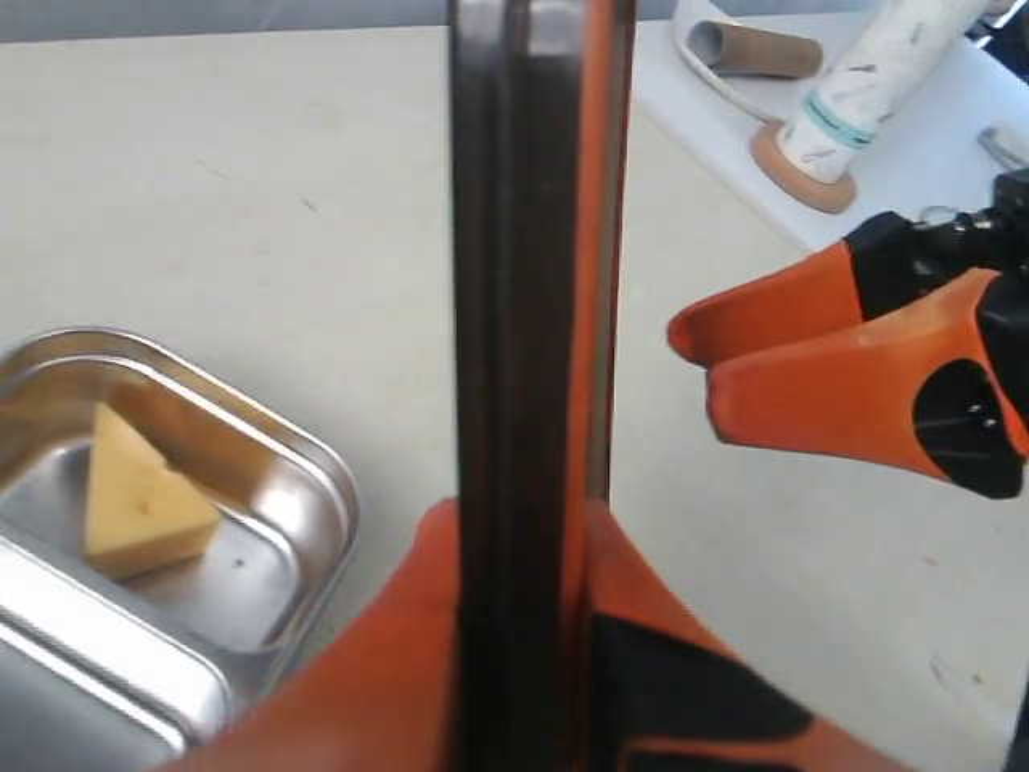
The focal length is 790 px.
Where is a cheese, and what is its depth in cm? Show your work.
Location: (151, 521)
Edge pixels: (85, 546), (166, 462)
Size in the image = √((166 - 85)² + (546 - 462)²) = 117 px
Real size ≈ 4.4 cm
Depth = focal length · real size / size in the image = 790 · 4.4 / 117 = 29.7 cm
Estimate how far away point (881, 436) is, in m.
0.213
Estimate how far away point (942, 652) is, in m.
0.511
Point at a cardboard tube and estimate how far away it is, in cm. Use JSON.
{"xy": [733, 49], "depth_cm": 100.9}
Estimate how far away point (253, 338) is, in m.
0.432
